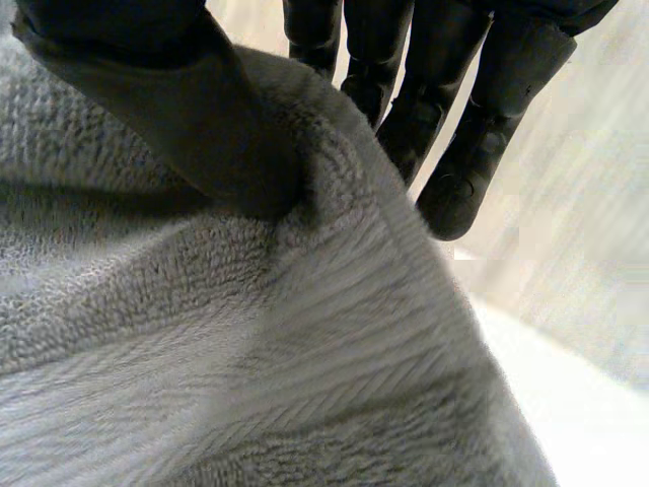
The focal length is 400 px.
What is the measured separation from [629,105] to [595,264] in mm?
195

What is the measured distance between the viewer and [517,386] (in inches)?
19.64

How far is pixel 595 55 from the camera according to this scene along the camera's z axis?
0.481 metres

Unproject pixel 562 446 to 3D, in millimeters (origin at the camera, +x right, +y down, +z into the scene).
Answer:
(257, 221, 422)

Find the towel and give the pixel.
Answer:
(204, 355)

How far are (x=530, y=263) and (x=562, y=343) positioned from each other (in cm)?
11.4

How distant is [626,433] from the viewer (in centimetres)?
48.5

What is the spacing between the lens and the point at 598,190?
49.4 centimetres

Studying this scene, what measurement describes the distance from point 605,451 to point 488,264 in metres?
0.252

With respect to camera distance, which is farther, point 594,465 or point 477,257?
point 477,257

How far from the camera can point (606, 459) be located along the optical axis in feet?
1.410

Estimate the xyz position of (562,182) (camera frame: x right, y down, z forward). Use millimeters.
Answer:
(312, -75, 513)

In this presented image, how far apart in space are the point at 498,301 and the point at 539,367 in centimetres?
10.4

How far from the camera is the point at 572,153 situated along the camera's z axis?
504 millimetres

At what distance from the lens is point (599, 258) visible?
0.501 meters

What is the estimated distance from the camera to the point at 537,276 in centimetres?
54.0
